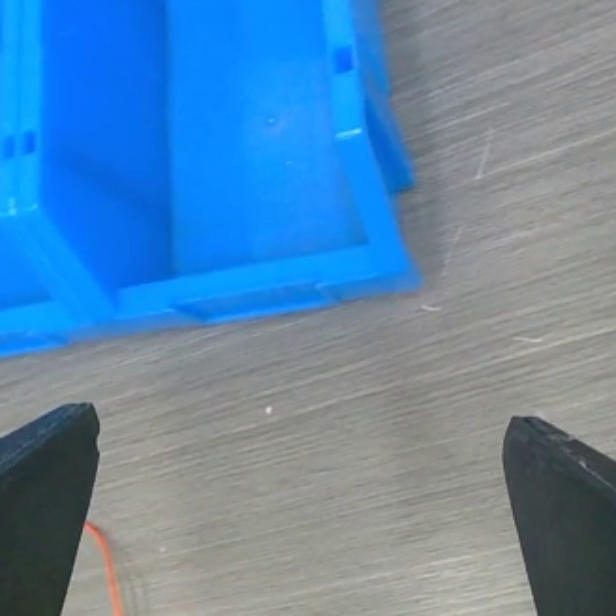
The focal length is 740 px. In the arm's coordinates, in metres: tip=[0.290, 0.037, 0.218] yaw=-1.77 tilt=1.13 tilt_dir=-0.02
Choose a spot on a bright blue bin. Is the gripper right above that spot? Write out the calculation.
Bright blue bin: at (14, 123)
Going straight down, the gripper lands at: (461, 482)
Error right in the image ~ -0.166 m
Error up in the image ~ 0.148 m
Image right, in the arm's axes = (cos(yaw), sin(yaw)) = (cos(-1.77), sin(-1.77)) = (-0.198, -0.980)
Image up, in the arm's axes = (-sin(yaw), cos(yaw)) = (0.980, -0.198)
Move = error right * image right + error up * image up = -0.166 * (-0.198, -0.980) + 0.148 * (0.980, -0.198) = (0.178, 0.133) m
Target = tip + move = (0.290, 0.037) + (0.178, 0.133) = (0.468, 0.170) m
Distance to move = sqrt(0.178**2 + 0.133**2) = 0.222 m
Lined up (within 0.02 m)? 0.222 >= 0.02, so no
